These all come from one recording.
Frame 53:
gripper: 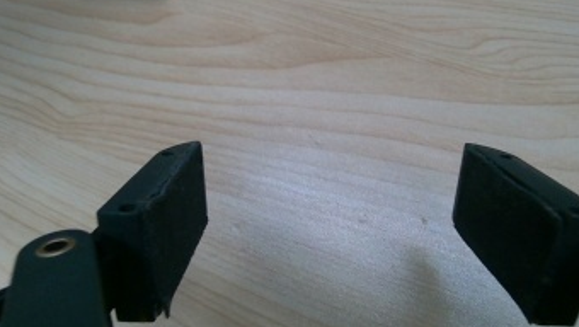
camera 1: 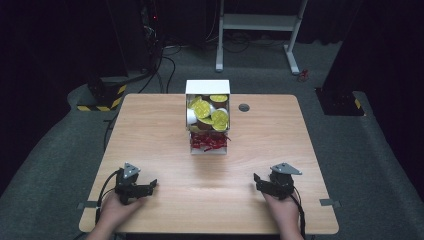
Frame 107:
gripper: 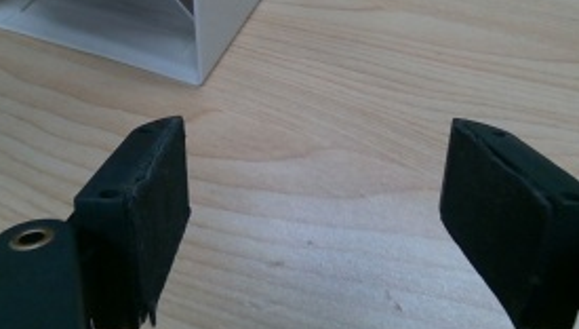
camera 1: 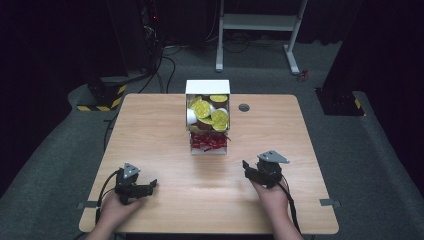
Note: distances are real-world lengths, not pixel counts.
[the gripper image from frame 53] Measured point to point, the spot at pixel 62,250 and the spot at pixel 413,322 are 9.2 centimetres apart.
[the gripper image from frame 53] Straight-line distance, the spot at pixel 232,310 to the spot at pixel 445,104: 11.0 centimetres.
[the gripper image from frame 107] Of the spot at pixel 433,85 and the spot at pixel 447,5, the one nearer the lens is the spot at pixel 433,85.
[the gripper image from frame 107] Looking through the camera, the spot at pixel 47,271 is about 6.1 centimetres away.
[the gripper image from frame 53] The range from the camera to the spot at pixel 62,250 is 6.3 centimetres.
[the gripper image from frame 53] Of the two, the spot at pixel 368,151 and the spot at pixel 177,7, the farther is the spot at pixel 177,7.
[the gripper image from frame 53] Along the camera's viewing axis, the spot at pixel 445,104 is 14.7 centimetres out.
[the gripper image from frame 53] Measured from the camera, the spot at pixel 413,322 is 10.7 centimetres away.
